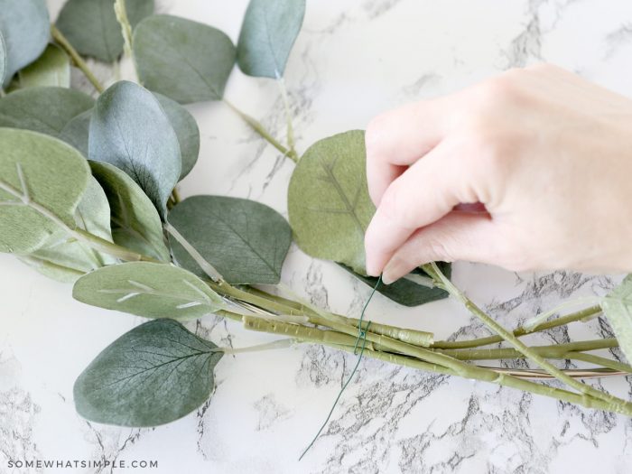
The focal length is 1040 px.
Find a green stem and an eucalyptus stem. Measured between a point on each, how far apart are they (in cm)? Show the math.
Green stem: pixel (525, 348), depth: about 37.5 cm
Eucalyptus stem: pixel (520, 329), depth: about 39.0 cm
Gap in the image plane: about 0.5 cm
Depth gap = 39.0 - 37.5 = 1.5 cm
Straight-line distance = sqrt(gap in the image plane^2 + depth gap^2) = sqrt(0.5^2 + 1.5^2) = 1.6 cm
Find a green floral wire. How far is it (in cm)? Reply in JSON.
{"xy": [355, 368], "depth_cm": 39.4}
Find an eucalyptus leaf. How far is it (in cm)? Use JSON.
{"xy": [148, 291], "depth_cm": 37.0}
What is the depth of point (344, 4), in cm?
46.6
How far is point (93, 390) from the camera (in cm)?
37.4
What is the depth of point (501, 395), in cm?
39.6
